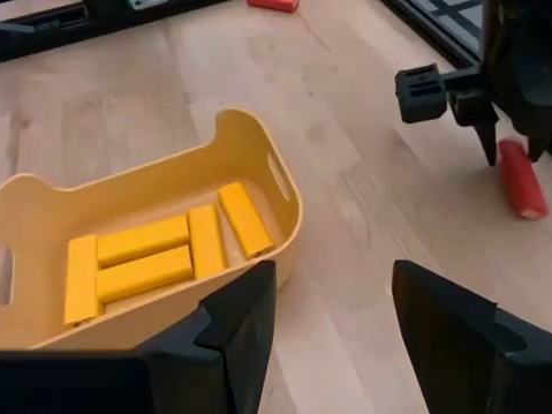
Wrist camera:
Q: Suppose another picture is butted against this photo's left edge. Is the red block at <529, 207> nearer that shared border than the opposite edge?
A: no
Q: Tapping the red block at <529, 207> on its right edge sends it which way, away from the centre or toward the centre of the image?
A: toward the centre
